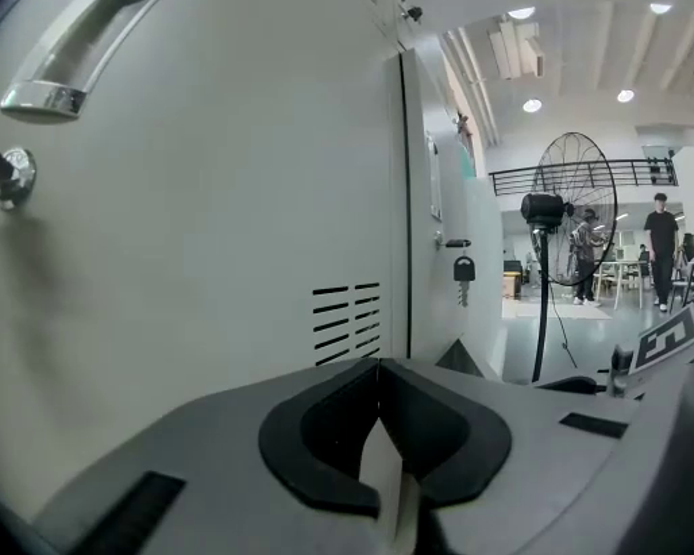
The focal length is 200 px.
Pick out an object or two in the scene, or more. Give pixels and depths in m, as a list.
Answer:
- closed door [218,208]: 0.080 m

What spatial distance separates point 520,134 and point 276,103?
6430 mm

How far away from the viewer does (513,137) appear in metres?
3.421

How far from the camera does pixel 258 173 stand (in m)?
0.091

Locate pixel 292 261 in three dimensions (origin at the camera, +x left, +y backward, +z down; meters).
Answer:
(0.029, -0.109, -0.008)

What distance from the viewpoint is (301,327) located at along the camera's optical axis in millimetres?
115

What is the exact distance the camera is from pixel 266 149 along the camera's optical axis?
0.091 meters

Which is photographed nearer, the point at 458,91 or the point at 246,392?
the point at 246,392

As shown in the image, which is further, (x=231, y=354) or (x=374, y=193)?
(x=374, y=193)

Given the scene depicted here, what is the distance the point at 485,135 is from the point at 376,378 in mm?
6578

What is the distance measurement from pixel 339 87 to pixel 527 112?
6472 millimetres

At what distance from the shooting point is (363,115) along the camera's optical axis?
141 mm

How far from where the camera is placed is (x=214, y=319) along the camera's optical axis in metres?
0.082

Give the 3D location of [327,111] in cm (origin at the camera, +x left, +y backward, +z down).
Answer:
(1.7, -11.5, -11.3)

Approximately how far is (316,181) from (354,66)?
0.130 metres

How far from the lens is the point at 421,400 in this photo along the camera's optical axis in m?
0.072

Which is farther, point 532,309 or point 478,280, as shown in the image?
point 532,309

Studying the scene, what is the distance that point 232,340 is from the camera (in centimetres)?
8.8
